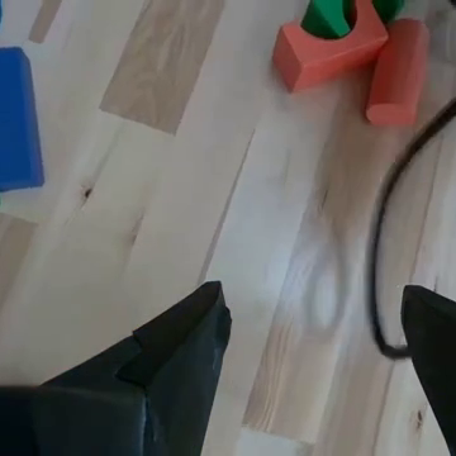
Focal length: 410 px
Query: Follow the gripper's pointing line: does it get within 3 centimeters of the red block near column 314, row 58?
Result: No.
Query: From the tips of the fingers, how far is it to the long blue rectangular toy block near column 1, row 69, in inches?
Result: Approximately 8.6 inches.
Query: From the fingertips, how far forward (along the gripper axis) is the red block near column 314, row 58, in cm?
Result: 15.9 centimeters forward.
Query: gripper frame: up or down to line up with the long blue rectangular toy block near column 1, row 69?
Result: Up.
